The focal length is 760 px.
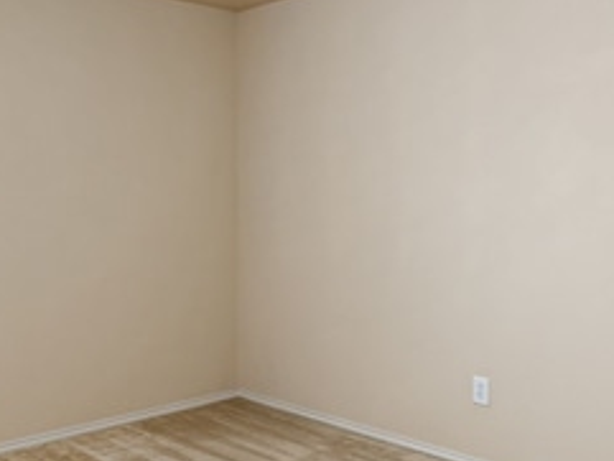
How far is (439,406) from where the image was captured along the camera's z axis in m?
3.88

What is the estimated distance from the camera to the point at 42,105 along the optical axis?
3.77 m

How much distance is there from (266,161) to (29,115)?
4.89ft

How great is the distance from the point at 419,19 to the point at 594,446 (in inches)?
83.3

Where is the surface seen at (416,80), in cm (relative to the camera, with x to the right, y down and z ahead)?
(53, -76, 392)

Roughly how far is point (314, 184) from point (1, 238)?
69.0 inches

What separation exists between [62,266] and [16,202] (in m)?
0.43

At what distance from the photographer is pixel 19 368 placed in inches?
147

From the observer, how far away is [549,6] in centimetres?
347

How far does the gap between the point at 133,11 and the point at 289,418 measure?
8.13 ft

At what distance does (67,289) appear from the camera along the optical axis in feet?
12.9

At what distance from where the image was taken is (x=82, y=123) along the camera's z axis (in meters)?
3.96

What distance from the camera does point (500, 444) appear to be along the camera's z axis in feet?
12.0

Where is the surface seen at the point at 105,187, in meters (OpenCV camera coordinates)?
(-1.12, -0.24, 4.09)

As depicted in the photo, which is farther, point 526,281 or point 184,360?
point 184,360

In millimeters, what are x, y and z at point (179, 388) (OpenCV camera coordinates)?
(-780, 941, 4531)

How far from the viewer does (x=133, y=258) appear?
425 cm

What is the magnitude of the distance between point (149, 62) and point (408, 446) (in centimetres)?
251

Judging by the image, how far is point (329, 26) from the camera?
14.0ft
